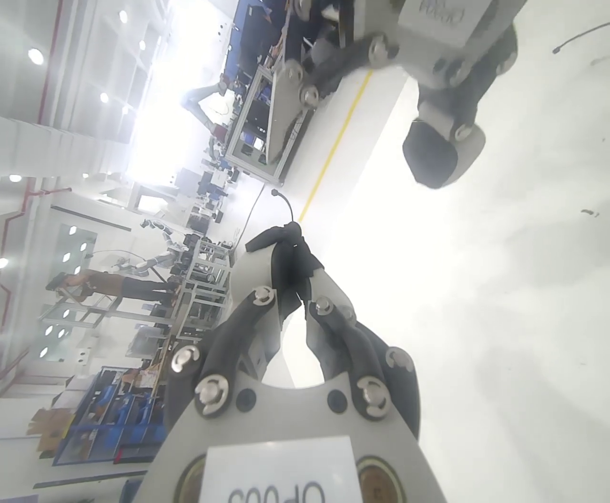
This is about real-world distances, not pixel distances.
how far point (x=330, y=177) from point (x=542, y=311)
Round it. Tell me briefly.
Point (x=330, y=177) and point (x=542, y=311) sit about 201 centimetres from each other.
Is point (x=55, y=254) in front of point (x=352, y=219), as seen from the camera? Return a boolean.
false
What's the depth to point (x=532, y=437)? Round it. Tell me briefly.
The camera's distance to point (x=532, y=437) comes out to 19 centimetres.
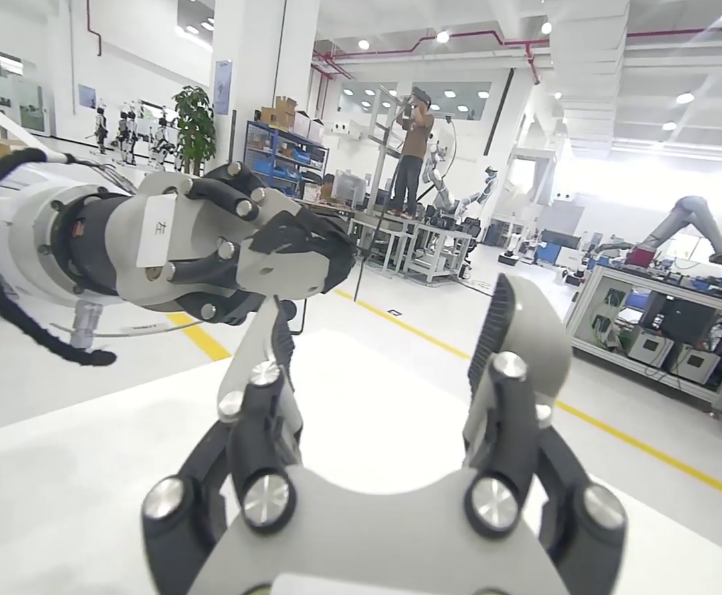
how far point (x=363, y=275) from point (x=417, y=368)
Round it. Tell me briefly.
Point (x=363, y=275) and point (x=417, y=368) sit about 204 centimetres from each other.
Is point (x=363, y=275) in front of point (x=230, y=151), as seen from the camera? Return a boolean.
true
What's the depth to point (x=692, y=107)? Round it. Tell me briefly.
The camera's distance to point (x=692, y=107) comes out to 461 centimetres.
